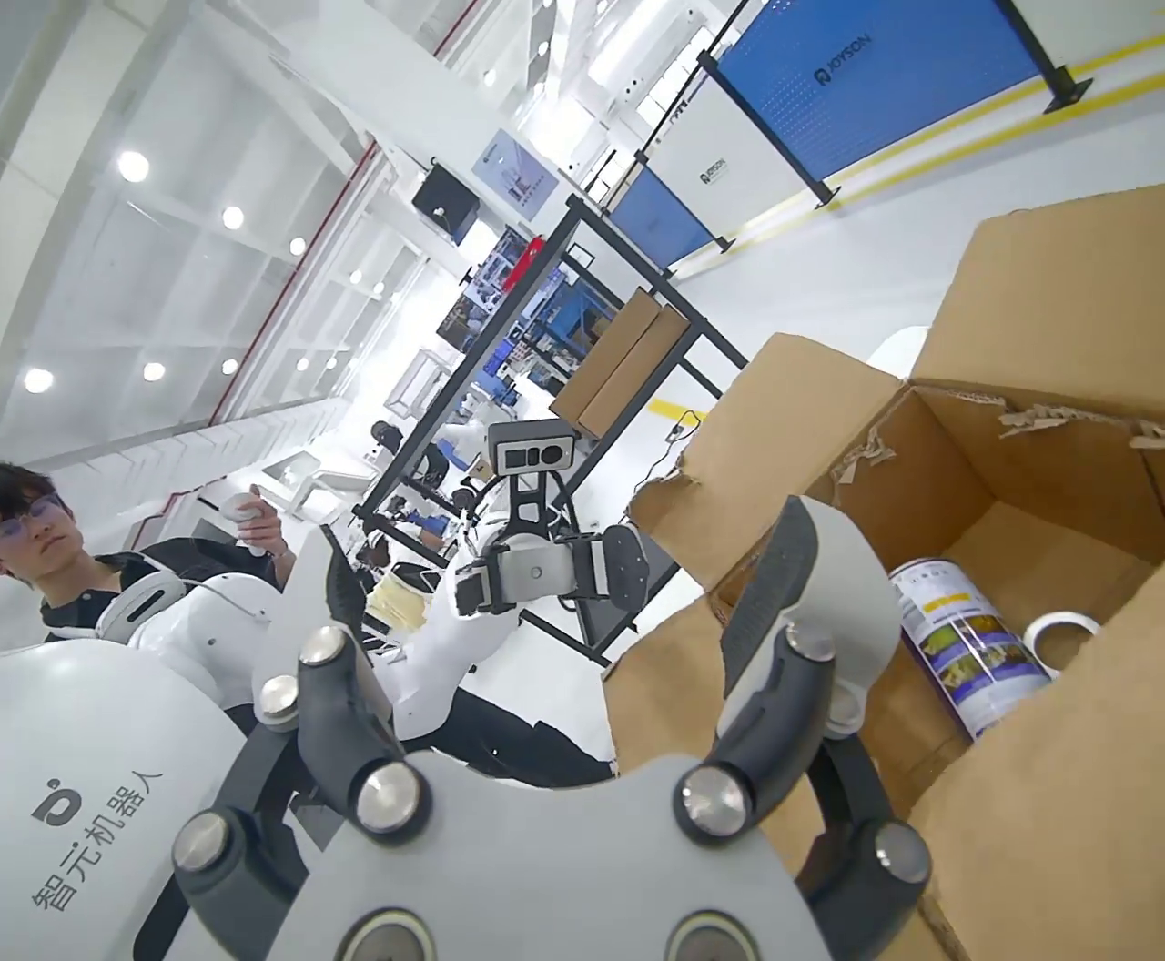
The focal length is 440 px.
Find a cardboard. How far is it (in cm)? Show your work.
Location: (661, 335)
Edge pixels: (587, 431), (678, 313)
Size in the image = sqrt((678 - 587)^2 + (431 - 313)^2) = 149 px
Actual size ≈ 31.1 cm
Distance = focal length * actual size / size in the image = 440 * 31.1 / 149 = 91.8 cm
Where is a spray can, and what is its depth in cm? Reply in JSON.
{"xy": [977, 662], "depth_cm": 27.3}
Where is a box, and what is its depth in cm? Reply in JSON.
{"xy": [1017, 459], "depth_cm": 30.4}
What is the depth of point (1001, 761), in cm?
18.6
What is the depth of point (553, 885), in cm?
5.3
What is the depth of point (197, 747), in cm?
25.4
